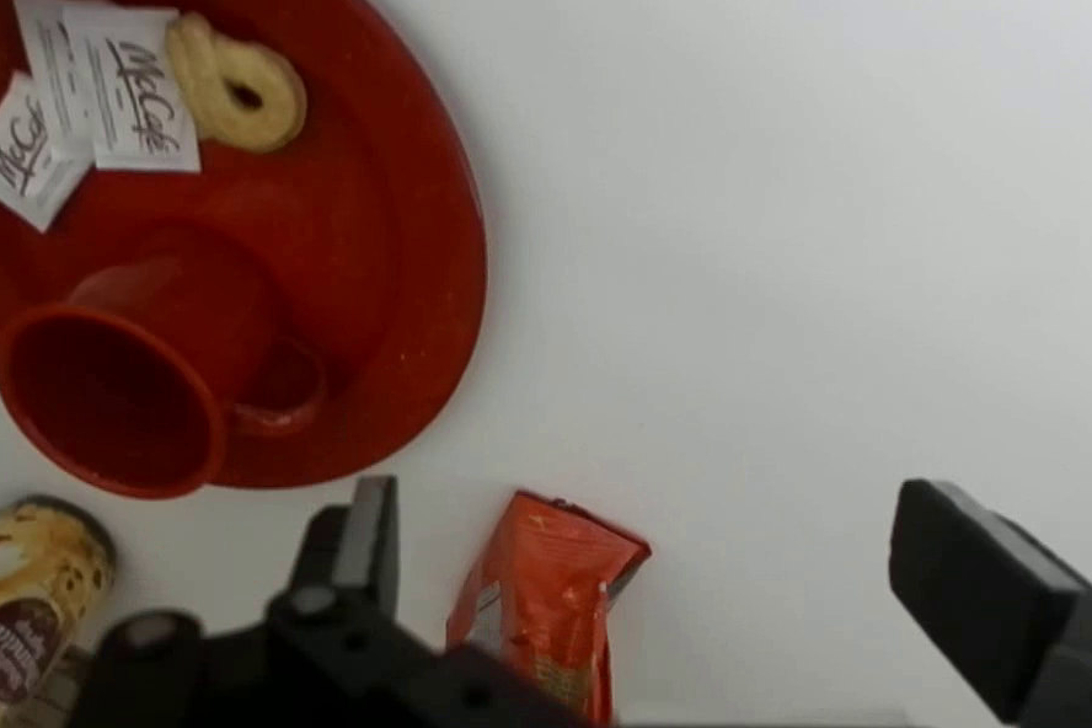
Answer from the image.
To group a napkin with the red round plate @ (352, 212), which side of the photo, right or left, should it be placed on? Left.
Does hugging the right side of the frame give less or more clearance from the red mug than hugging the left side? More.
